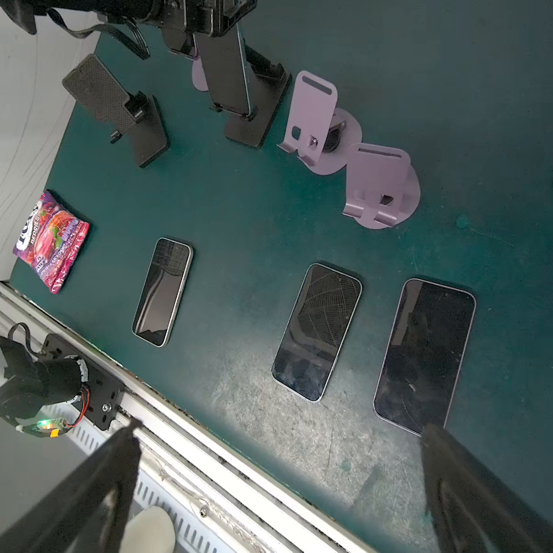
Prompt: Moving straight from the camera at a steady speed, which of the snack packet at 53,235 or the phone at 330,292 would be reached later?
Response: the snack packet

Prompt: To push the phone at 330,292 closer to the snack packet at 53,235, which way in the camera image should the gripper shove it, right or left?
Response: left

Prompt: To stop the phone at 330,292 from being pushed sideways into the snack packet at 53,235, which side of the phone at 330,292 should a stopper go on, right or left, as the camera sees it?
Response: left

